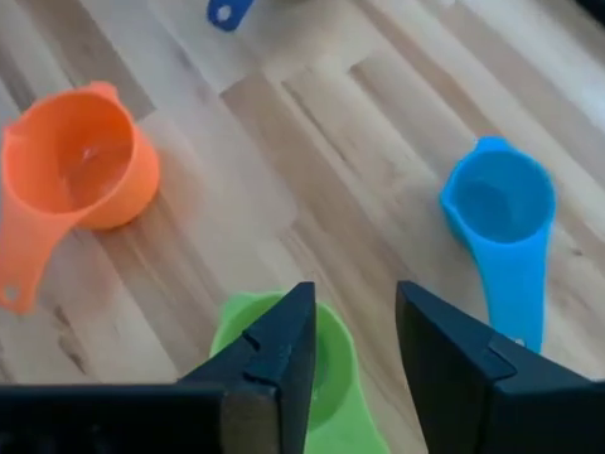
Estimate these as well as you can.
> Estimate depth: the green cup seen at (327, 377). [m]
0.228 m
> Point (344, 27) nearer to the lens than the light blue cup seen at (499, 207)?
No
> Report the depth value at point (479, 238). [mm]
246 mm
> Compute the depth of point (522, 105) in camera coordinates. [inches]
11.8 in
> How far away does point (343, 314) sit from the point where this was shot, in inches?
10.8 in
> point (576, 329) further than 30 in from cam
No
